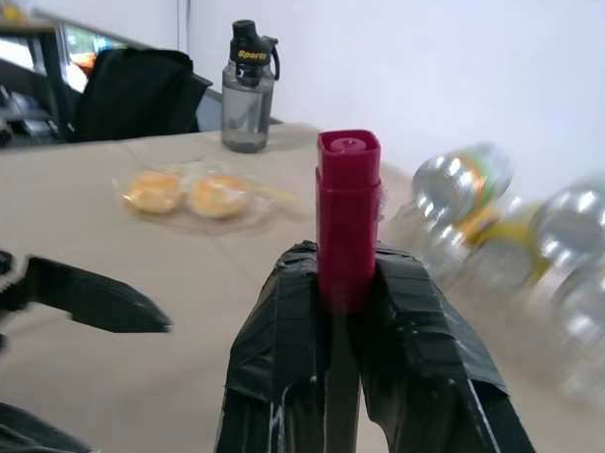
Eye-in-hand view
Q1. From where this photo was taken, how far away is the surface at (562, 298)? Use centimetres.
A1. 31.1

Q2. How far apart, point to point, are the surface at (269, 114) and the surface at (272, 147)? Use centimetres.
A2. 6.0

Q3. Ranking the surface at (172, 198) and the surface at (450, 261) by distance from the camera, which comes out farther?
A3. surface at (172, 198)

